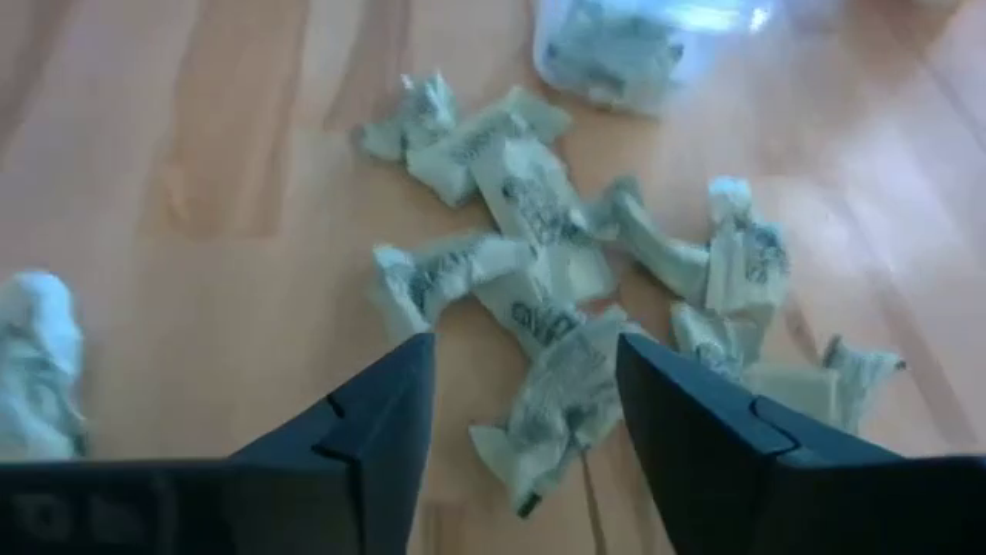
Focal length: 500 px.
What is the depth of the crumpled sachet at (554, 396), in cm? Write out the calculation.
Actual size ≈ 2.7 cm
Endpoints: (529, 371), (599, 441)
Size in pixels = sqrt((599 - 529)^2 + (441 - 371)^2) = 99 px
Distance = focal length * actual size / size in pixels = 500 * 2.7 / 99 = 13.6 cm
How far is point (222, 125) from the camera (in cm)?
17.7
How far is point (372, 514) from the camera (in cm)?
6.4
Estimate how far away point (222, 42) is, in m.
0.20
